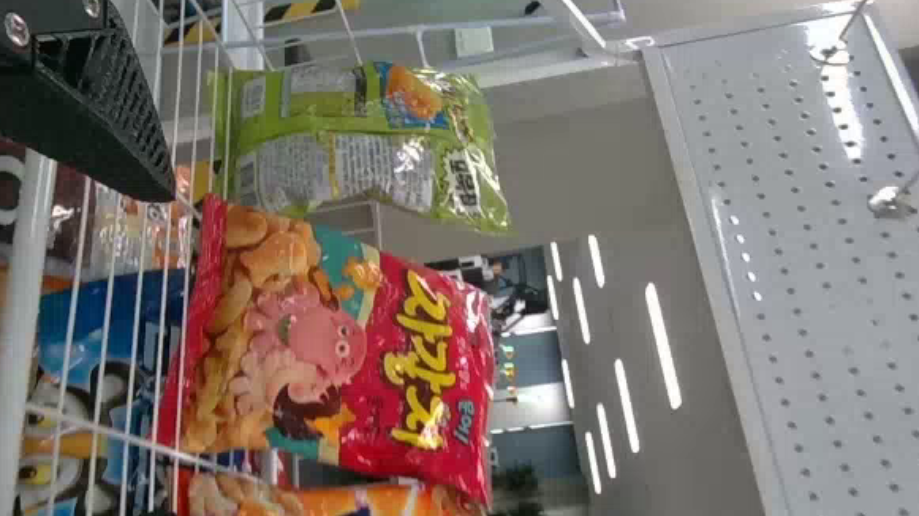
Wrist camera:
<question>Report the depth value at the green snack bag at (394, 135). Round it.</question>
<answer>That's 45cm.</answer>
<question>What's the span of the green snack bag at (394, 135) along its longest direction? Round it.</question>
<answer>Probably 22cm.</answer>
